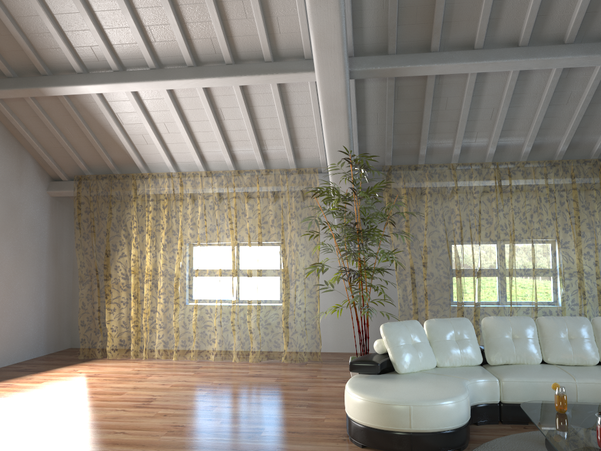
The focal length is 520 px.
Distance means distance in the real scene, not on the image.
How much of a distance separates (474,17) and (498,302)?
696 cm

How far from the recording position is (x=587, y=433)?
3.01 m

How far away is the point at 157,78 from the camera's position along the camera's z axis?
558 centimetres

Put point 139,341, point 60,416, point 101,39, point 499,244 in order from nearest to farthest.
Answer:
point 60,416 → point 101,39 → point 499,244 → point 139,341

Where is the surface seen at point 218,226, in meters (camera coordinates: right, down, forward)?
(-2.41, 0.04, 15.29)

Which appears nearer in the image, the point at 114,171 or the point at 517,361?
the point at 517,361

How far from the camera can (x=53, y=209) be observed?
7.77 meters

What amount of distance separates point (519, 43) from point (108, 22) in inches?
162

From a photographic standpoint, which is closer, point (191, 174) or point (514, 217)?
point (514, 217)

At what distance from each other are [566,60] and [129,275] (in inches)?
562

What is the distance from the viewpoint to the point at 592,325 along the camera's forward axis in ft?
15.3

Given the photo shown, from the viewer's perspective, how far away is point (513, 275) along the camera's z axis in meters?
11.4

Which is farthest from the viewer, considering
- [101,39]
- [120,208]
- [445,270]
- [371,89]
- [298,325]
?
[120,208]

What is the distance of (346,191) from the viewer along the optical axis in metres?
6.05

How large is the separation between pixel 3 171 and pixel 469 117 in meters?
5.89

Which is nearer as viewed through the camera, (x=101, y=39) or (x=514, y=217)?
(x=101, y=39)

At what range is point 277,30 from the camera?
5222 mm

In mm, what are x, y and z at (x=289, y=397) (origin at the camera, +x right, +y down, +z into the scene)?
(-111, 1665, 5031)

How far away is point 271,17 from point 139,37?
1376 mm

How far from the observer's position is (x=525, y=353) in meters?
4.55

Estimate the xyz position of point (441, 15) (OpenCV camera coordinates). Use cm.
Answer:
(133, -197, 490)

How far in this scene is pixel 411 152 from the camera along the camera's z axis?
6.76 metres

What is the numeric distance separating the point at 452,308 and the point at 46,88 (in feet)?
30.9
